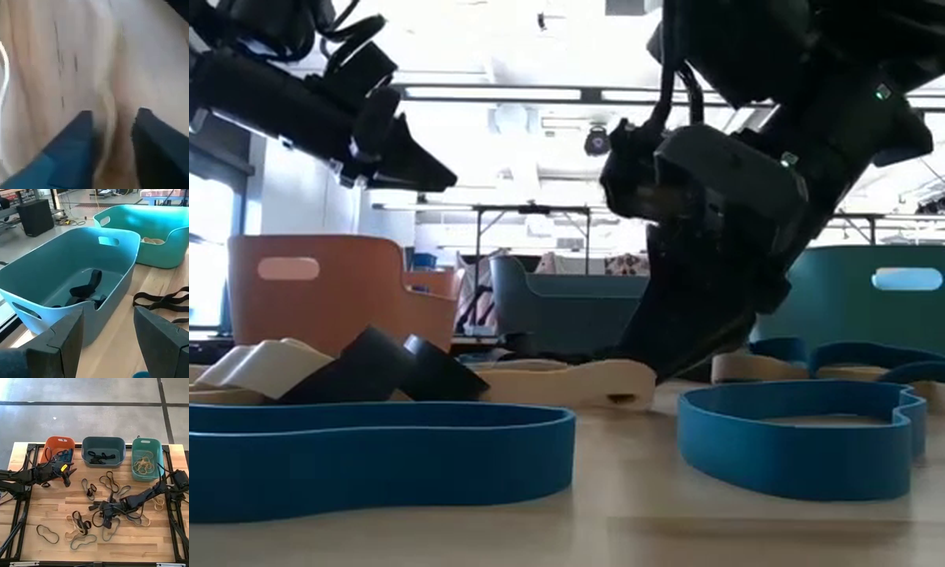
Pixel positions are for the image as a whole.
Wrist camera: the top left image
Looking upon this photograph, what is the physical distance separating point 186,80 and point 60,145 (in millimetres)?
57

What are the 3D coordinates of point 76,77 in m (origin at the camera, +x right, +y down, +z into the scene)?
(-0.007, -0.007, 0.123)

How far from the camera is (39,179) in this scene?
2.44 inches

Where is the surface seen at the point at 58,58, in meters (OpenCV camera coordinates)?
(-0.014, -0.014, 0.126)

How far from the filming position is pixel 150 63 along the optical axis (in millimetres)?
118

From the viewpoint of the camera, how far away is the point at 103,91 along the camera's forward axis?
0.392ft

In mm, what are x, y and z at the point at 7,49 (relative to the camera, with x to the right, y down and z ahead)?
(-37, -19, 133)

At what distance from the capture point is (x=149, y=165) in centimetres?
8.8

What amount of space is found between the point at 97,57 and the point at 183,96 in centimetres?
3.5

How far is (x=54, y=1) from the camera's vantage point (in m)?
0.133

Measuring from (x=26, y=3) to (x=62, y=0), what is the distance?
0.054ft

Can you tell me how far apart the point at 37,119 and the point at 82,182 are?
2.35 inches

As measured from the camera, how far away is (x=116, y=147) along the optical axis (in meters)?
0.114

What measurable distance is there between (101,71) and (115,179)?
39 mm

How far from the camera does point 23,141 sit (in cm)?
12.2

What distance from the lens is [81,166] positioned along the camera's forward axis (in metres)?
0.068

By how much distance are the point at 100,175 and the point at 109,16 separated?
2.38 inches

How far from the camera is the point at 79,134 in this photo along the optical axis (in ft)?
0.275
